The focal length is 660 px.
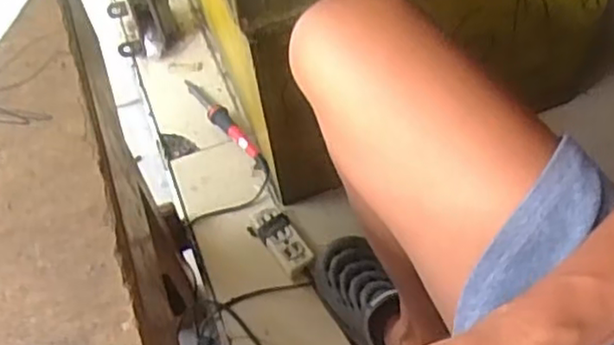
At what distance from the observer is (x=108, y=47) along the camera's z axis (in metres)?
1.354

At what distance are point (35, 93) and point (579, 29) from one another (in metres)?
0.740

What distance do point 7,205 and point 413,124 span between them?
250 millimetres

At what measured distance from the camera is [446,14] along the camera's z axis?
0.760 meters

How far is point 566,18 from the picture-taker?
34.51 inches

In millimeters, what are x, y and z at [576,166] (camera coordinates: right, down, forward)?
(177, -4, 427)

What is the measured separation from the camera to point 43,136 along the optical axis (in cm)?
41.6

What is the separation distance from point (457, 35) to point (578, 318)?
55.5 centimetres

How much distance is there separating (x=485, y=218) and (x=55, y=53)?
1.017 feet

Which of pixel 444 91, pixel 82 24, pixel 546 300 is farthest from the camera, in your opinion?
pixel 82 24

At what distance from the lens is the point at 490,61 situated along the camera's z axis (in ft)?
2.899

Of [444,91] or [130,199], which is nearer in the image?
[444,91]

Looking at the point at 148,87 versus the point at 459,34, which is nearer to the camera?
the point at 459,34

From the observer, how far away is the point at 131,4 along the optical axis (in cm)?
112.2

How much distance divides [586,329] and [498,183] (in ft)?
0.436

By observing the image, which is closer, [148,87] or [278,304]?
[278,304]

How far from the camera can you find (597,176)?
429 millimetres

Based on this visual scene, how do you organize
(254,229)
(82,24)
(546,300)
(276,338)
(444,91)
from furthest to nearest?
(254,229)
(276,338)
(82,24)
(444,91)
(546,300)

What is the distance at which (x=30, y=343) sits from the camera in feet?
1.104

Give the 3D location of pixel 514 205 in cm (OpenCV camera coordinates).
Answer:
(13.3, 2.1, 42.0)

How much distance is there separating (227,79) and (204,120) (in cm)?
9.8

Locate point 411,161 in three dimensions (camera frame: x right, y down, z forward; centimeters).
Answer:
(6.9, -0.7, 43.3)

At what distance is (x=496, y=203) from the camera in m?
0.421
